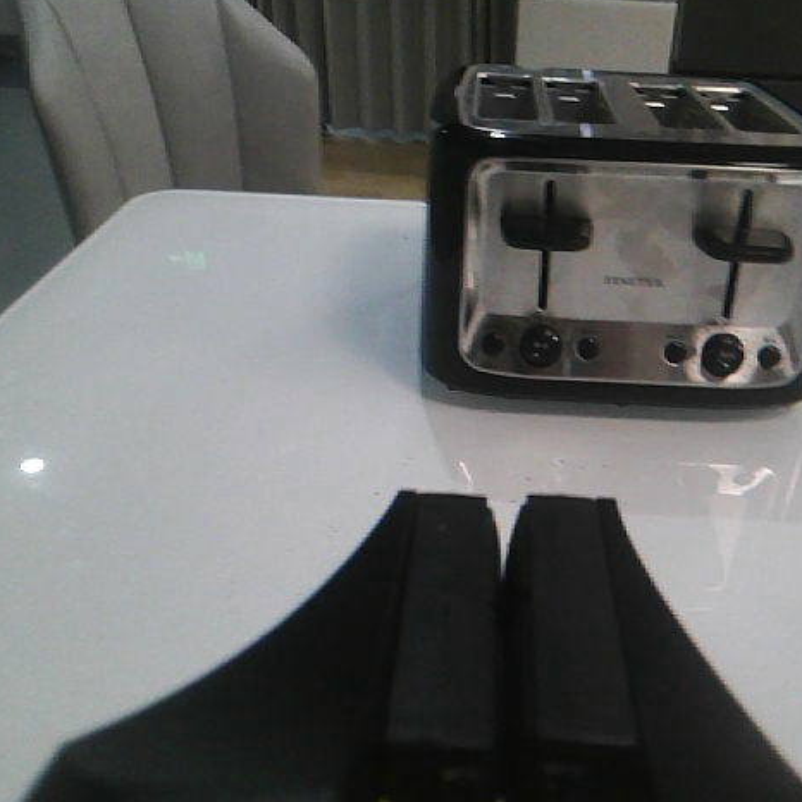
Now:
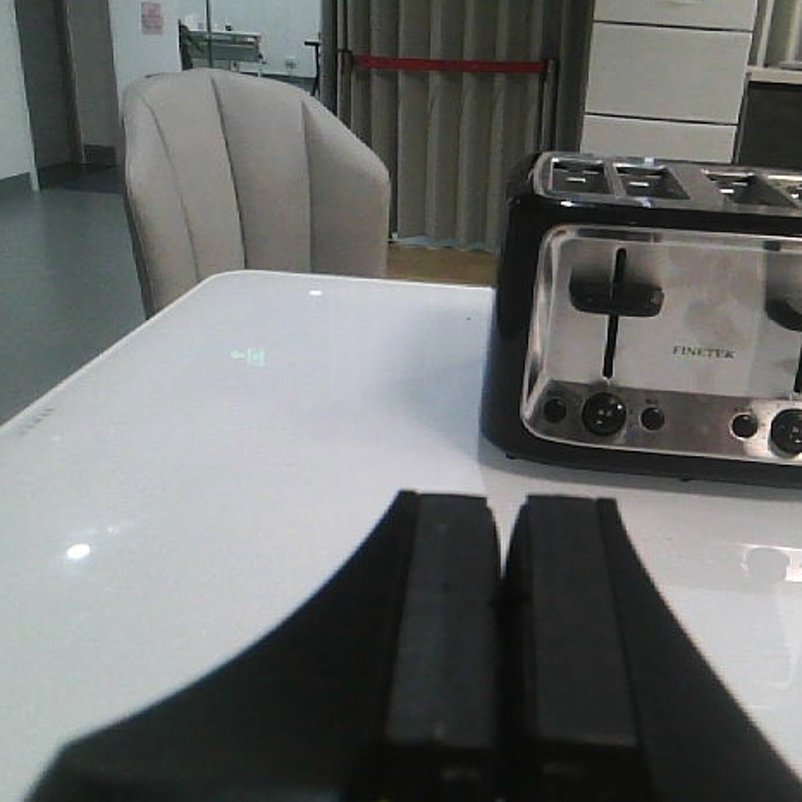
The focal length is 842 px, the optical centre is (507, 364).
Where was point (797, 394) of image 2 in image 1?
[726, 320]
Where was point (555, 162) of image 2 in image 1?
[481, 78]
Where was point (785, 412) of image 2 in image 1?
[715, 337]
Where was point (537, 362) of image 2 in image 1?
[472, 296]
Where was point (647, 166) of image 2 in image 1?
[577, 79]
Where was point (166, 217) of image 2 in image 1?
[80, 126]
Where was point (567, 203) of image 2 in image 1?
[492, 134]
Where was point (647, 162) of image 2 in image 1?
[577, 75]
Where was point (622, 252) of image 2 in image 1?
[550, 184]
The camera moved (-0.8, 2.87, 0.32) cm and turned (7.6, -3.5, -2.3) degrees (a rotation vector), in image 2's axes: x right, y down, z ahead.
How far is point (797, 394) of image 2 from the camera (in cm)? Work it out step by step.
In image 1: (726, 320)
Lens distortion: small
Without the rotation = (726, 320) rotated by (-7.6, 3.5, 2.3) degrees = (782, 442)
Parallax in y = 442 - 394 = 48 px
Pixels from centre = 442 - 364 = 78 px
Depth = (focal length * move down - pixels from centre * move ahead) / parallax = (842 * 2.87 - 78 * 0.32) / 48 = (2416.54 - 24.96) / 48 = 2391.58 / 48 = 49.8 cm
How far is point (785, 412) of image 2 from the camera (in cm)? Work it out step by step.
In image 1: (715, 337)
Lens distortion: small
Without the rotation = (715, 337) rotated by (-7.6, 3.5, 2.3) degrees = (770, 459)
Parallax in y = 459 - 412 = 47 px
Pixels from centre = 459 - 364 = 95 px
Depth = (focal length * move down - pixels from centre * move ahead) / parallax = (842 * 2.87 - 95 * 0.32) / 47 = (2416.54 - 30.4) / 47 = 2386.14 / 47 = 50.8 cm
